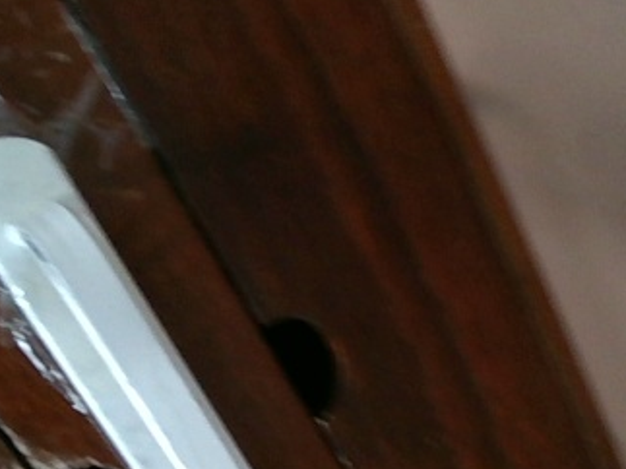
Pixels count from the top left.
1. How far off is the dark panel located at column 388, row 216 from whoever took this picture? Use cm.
About 28.8 cm.
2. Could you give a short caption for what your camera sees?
A blurry, tilted close-up of dark reddish-brown wood with a pale bar along the left side.
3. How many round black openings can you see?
You can see one round black opening.
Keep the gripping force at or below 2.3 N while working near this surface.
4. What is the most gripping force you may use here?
You may use at most 2.3 N of gripping force.
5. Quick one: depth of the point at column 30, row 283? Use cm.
About 21.3 cm.
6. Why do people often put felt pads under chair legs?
Felt pads help keep the chair legs from scratching the floor.
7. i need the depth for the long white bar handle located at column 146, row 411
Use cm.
About 22.7 cm.
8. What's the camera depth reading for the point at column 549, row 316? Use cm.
About 33.3 cm.
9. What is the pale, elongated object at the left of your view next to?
It is next to a dark brown wooden surface.
